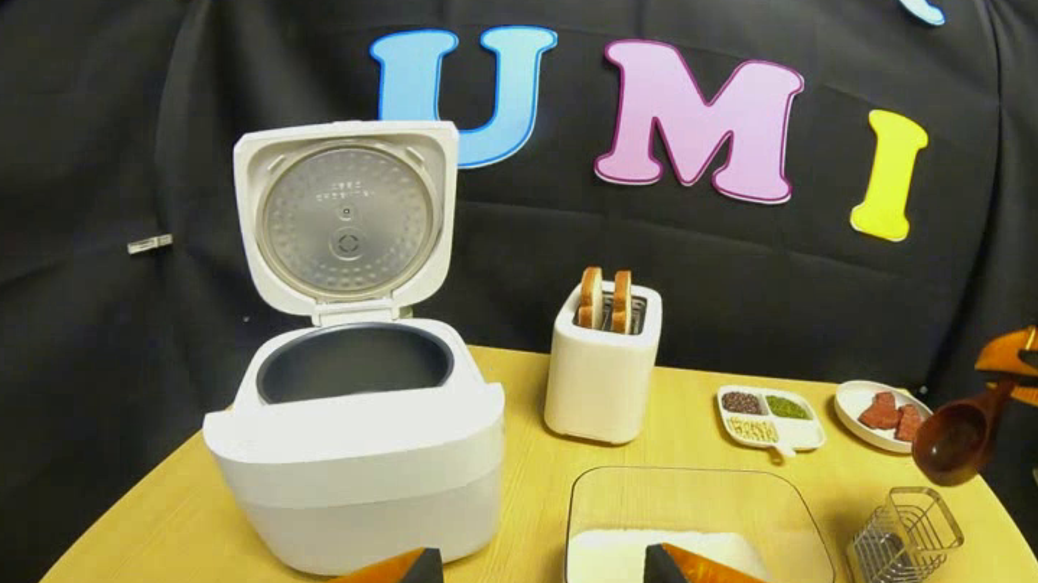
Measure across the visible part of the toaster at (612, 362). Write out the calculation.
Actual span ~ 11.9 cm
Edges: (551, 353), (653, 369)
Span in the image = sqrt((653 - 551)**2 + (369 - 353)**2) = 103 px
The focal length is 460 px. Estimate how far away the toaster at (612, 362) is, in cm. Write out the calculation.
Distance = focal length * actual span / span in the image = 460 * 11.9 / 103 = 53.1 cm
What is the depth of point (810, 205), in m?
0.690
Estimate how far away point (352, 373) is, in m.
0.492
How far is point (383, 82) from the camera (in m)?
0.658
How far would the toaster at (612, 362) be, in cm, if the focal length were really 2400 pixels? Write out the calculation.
Distance = focal length * actual span / span in the image = 2400 * 11.9 / 103 = 277.3 cm
